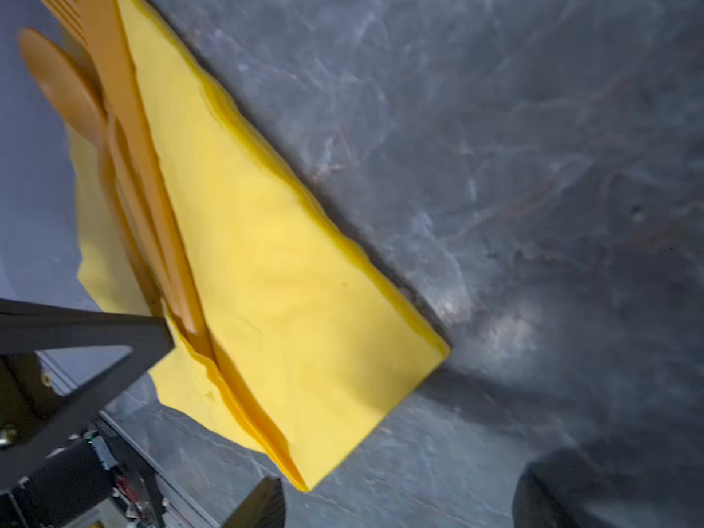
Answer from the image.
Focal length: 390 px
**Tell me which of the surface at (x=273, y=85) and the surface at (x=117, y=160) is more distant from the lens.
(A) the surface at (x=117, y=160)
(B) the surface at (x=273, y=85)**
(A) the surface at (x=117, y=160)

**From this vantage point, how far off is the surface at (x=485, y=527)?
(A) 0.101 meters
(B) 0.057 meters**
(A) 0.101 meters

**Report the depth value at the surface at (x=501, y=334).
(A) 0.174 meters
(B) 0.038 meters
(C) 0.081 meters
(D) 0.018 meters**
(C) 0.081 meters

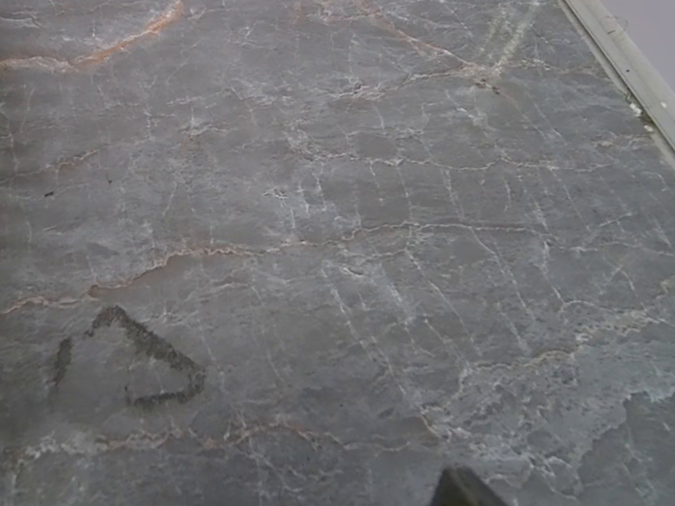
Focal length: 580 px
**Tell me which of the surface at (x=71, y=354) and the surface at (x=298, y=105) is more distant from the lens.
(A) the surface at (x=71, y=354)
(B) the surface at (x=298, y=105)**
(B) the surface at (x=298, y=105)

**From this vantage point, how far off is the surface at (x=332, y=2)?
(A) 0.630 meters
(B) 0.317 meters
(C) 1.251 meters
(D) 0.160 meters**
(B) 0.317 meters

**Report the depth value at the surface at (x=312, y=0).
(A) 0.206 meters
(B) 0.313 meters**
(B) 0.313 meters

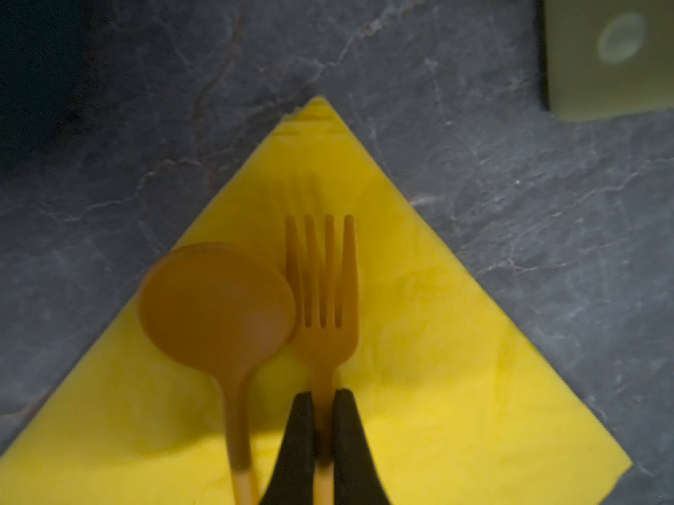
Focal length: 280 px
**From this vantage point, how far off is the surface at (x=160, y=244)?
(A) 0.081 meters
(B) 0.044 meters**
(A) 0.081 meters

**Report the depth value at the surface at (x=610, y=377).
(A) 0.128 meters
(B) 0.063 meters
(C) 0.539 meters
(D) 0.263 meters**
(A) 0.128 meters

